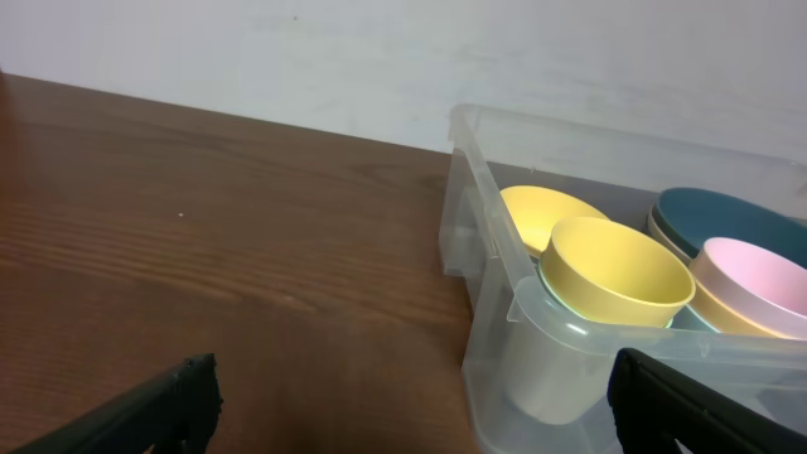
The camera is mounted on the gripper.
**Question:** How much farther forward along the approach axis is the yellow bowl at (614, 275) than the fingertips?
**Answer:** Approx. 13.2 centimeters

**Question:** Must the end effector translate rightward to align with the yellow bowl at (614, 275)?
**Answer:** Yes

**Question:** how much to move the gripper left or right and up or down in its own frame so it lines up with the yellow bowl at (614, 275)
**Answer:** 12.2 centimeters right, 5.8 centimeters down

